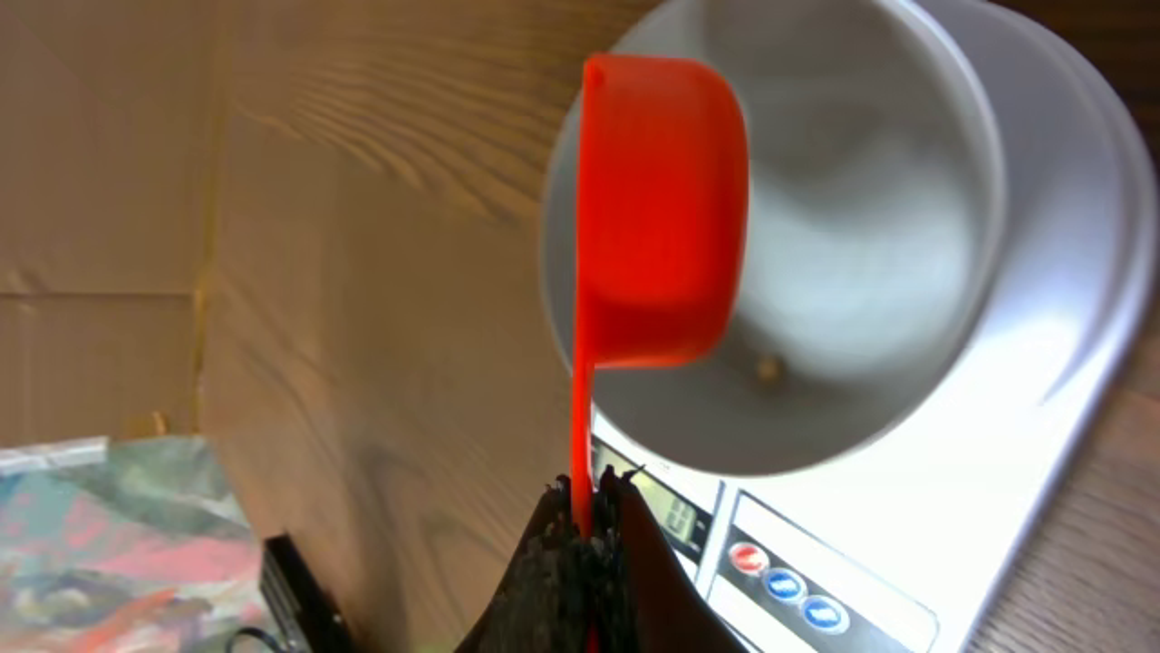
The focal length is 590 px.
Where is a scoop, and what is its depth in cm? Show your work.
Location: (662, 173)
Edge pixels: (576, 295), (732, 298)
Apparent size = sqrt((732 - 576)^2 + (298 - 295)^2) = 156 px
True size ≈ 2.8 cm
Distance = focal length * true size / apparent size = 590 * 2.8 / 156 = 10.6 cm
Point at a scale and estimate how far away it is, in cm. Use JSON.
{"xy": [847, 554], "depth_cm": 18.1}
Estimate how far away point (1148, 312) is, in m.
0.147
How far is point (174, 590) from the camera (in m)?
0.926
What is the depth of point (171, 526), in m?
0.884
